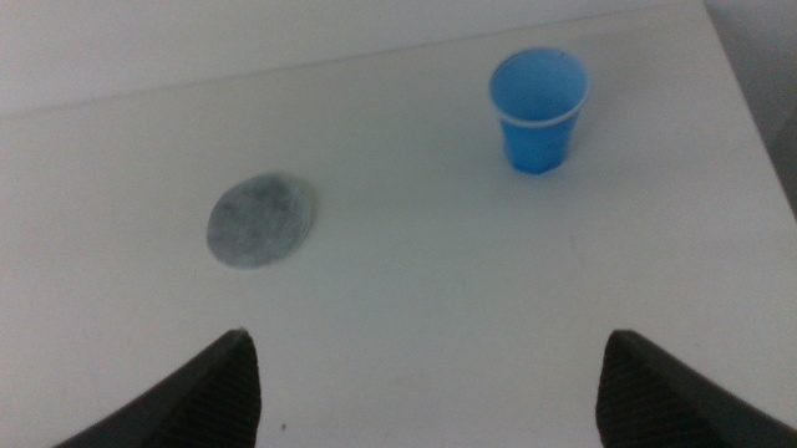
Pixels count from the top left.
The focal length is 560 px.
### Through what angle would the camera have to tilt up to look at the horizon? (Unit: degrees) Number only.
56

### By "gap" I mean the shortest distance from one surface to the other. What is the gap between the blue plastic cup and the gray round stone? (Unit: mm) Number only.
163

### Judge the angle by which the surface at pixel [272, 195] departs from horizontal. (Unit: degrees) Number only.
2

